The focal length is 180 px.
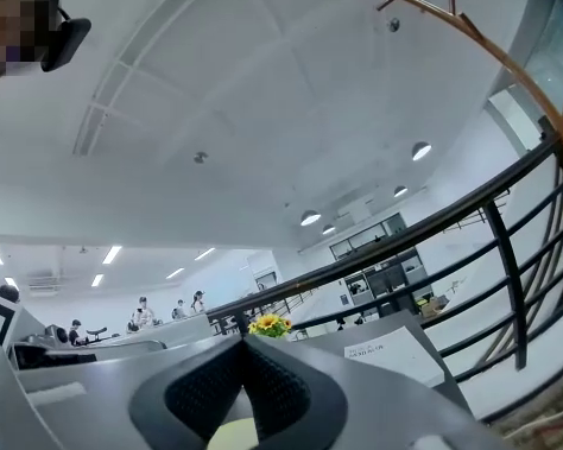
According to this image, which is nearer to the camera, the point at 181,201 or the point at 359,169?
the point at 181,201

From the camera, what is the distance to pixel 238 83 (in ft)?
7.23

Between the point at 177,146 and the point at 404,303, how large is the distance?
7960 millimetres

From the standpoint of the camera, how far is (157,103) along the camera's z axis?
1.84 meters

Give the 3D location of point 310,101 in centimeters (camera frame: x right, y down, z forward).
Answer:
(57.4, -219.6, 299.0)

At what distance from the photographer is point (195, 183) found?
3430mm

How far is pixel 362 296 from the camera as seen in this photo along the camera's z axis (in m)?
6.56

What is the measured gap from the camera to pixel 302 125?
341.5cm

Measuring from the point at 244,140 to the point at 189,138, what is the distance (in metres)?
0.99

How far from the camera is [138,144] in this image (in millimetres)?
2131

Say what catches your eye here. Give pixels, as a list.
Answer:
- black railing (489,245)

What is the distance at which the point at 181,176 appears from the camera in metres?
3.10

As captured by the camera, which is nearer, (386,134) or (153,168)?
(153,168)

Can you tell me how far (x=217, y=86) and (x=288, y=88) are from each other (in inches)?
43.42

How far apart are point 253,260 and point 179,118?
4.72 meters

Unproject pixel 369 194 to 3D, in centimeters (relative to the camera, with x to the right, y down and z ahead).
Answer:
(291.4, -104.5, 584.1)

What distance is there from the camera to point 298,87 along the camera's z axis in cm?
264.4

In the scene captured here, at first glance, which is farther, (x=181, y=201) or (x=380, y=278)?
(x=380, y=278)
